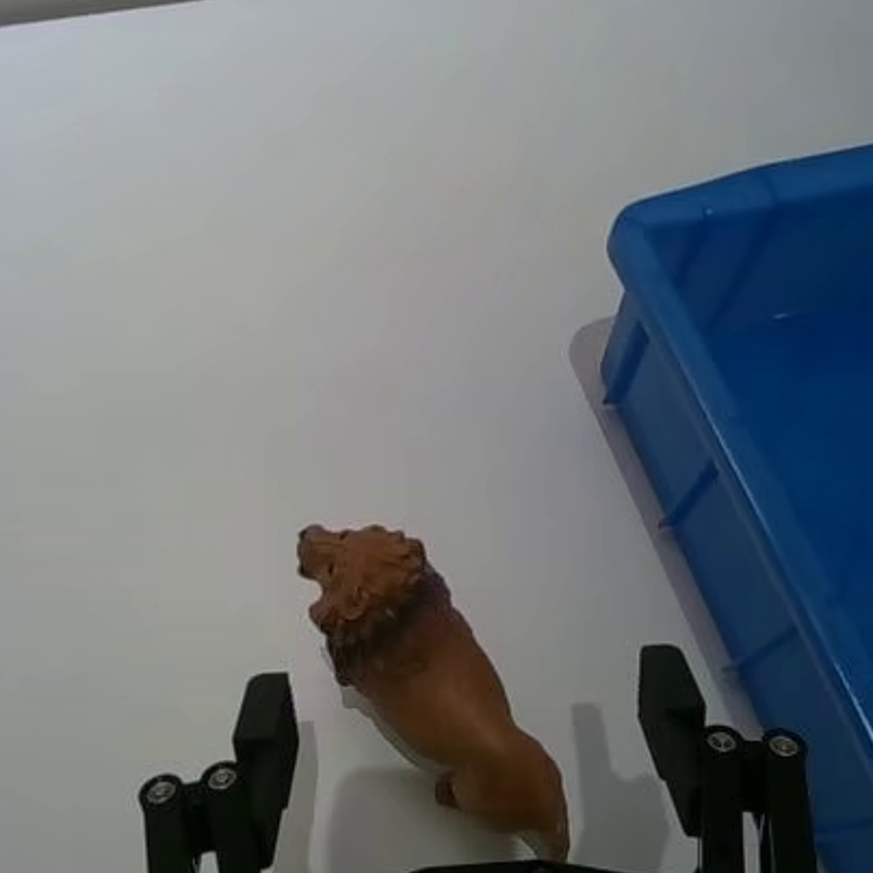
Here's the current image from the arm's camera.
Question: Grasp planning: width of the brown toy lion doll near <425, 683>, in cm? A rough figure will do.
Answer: ~3 centimeters

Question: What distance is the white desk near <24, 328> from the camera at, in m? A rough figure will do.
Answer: ~0.30 meters

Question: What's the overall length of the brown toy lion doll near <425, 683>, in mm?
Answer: ~83 millimeters

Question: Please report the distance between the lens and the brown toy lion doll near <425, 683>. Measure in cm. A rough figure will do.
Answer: ~19 centimeters

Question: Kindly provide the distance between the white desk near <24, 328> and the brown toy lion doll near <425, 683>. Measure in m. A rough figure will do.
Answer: ~0.20 meters

